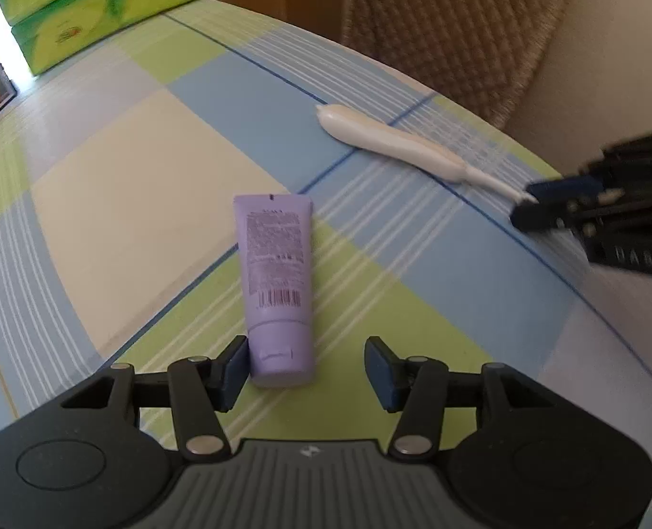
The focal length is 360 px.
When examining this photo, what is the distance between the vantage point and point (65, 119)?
0.24 metres

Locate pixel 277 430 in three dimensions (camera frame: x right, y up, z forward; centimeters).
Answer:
(-2.1, -7.4, 14.4)

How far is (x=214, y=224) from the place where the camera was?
19.1cm

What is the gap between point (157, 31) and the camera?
0.30m

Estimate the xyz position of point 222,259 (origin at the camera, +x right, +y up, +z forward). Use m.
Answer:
(-0.055, 0.003, 0.182)

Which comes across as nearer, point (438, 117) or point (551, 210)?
point (551, 210)

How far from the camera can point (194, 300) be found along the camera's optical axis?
17.1cm

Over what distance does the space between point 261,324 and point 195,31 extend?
33.5 centimetres

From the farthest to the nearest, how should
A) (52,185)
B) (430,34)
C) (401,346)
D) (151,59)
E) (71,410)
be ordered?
1. (430,34)
2. (151,59)
3. (52,185)
4. (401,346)
5. (71,410)

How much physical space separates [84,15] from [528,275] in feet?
1.65

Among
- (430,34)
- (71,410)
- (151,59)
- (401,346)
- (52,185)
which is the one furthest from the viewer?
(430,34)

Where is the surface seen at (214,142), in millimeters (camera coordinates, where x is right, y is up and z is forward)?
(-74, 81, 219)

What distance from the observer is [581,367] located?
0.15 meters

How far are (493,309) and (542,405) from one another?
0.11m

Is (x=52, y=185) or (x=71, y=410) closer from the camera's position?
(x=71, y=410)

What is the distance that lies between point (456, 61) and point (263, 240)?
63.0 cm

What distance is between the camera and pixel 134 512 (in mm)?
39

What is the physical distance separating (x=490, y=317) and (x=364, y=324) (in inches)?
2.66

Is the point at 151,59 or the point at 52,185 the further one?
the point at 151,59

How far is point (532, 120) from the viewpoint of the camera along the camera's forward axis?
1.974 ft

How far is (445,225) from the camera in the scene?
0.20 metres

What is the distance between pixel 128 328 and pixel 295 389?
92 mm

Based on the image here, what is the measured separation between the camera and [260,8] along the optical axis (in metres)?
0.56
